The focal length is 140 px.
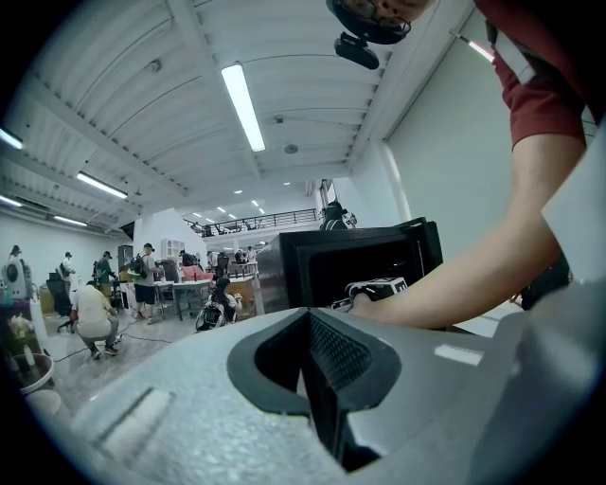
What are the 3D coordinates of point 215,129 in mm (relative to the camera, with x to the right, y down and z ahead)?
(-1255, -1543, 1523)

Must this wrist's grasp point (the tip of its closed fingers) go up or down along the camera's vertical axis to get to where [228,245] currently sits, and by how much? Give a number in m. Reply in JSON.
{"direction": "down", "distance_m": 0.212}

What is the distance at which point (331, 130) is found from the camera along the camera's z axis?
76.33 inches

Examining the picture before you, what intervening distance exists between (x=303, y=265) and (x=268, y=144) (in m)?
2.544

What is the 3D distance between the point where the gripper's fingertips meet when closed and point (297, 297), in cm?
7.2

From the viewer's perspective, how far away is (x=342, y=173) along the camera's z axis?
2.891 metres

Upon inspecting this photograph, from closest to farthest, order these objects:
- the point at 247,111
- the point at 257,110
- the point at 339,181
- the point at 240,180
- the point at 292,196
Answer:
the point at 247,111
the point at 257,110
the point at 240,180
the point at 339,181
the point at 292,196

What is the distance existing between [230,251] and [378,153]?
17.688 ft

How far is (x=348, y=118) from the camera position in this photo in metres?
1.716

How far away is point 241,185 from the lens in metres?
2.890

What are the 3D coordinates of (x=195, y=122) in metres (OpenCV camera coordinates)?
(-1.451, -1.547, 1.301)

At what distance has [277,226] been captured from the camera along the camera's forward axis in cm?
491.9

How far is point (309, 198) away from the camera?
4.893m

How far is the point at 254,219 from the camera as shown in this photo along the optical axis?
4.899 metres

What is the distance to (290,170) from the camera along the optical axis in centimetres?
286.6

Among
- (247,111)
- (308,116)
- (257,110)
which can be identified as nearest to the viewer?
(247,111)

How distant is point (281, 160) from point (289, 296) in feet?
9.550

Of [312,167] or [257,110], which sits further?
[312,167]

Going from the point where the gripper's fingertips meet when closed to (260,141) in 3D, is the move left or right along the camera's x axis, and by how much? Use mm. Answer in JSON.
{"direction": "left", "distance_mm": 579}

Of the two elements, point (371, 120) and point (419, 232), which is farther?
point (371, 120)

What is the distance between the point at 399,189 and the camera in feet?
5.575

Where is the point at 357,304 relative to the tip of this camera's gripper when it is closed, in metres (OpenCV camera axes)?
(0.094, 0.074, 0.144)

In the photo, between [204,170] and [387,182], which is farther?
[204,170]

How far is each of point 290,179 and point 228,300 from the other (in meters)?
2.496

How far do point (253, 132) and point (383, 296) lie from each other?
1.993 meters

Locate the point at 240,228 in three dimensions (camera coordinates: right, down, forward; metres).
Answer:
(-2.326, -0.361, 4.883)

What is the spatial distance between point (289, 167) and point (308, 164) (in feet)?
1.327
